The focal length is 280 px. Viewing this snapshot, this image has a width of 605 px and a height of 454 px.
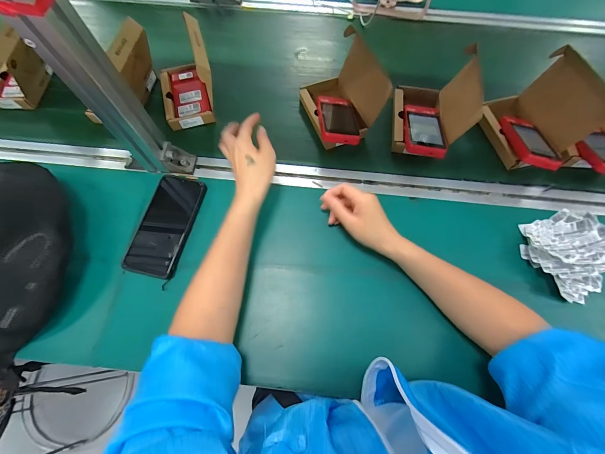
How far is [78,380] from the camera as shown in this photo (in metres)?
1.061

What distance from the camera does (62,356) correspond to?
375 millimetres

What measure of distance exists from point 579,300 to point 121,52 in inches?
31.49

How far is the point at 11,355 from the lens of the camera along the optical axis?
37.5cm

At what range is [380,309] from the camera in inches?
16.66

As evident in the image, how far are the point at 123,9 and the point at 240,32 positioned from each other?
0.384 meters

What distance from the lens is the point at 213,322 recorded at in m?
0.324

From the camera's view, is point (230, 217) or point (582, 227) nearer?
point (230, 217)

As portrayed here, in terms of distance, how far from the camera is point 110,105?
346mm

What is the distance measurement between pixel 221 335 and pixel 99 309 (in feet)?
0.687

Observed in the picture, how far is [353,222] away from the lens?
406mm

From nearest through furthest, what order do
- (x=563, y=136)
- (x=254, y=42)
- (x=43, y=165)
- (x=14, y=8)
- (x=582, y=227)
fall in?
(x=14, y=8)
(x=582, y=227)
(x=43, y=165)
(x=563, y=136)
(x=254, y=42)

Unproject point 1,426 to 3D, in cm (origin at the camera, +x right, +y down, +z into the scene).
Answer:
(-63.4, 42.0, 59.5)

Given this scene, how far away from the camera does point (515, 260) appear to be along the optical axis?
44.9 cm

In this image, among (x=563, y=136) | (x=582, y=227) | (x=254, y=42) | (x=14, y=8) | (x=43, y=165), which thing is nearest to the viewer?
(x=14, y=8)

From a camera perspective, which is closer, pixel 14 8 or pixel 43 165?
pixel 14 8

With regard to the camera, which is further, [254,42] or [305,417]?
[254,42]

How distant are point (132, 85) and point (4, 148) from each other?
0.252m

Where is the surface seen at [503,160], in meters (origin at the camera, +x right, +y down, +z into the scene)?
(0.361, -0.120, 0.508)

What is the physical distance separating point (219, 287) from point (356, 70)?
0.438 m

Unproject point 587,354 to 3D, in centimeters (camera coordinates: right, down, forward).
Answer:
(27.0, 12.0, 26.8)

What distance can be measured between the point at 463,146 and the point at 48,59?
59.8cm

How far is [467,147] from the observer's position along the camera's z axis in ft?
1.692
